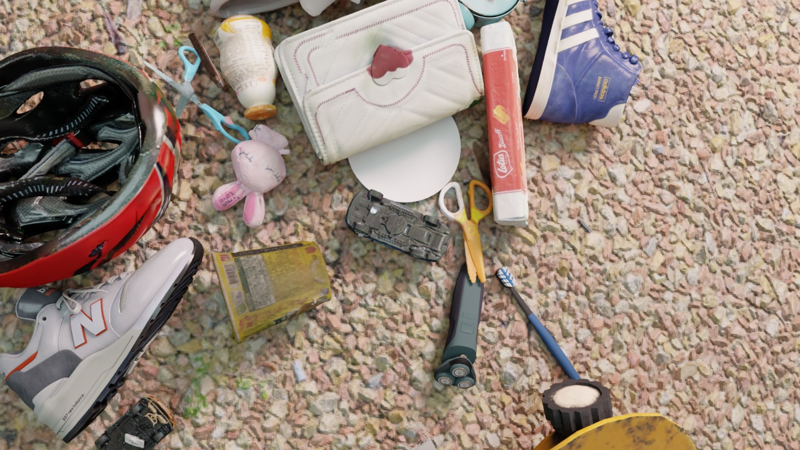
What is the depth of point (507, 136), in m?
0.64
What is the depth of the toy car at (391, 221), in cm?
64.8
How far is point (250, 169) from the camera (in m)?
0.61
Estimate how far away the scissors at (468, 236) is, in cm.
66.0
